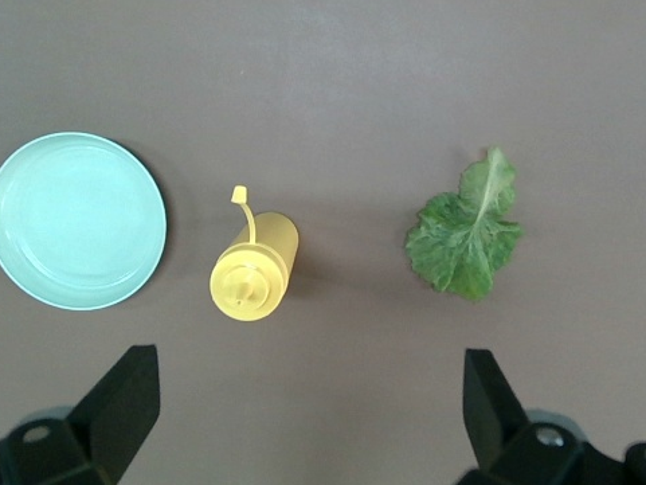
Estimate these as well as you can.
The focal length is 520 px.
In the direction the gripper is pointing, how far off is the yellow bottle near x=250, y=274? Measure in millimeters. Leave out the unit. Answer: 251
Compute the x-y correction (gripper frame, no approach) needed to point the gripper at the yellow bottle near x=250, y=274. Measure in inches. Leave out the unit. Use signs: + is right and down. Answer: -2.7, 2.0
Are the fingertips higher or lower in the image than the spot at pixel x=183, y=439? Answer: higher
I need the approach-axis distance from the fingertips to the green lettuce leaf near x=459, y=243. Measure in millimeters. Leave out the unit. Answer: 404
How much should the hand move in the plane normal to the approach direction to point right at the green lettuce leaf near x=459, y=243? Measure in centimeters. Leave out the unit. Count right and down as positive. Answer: 13.5, 6.6
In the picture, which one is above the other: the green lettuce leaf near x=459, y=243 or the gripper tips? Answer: the green lettuce leaf near x=459, y=243
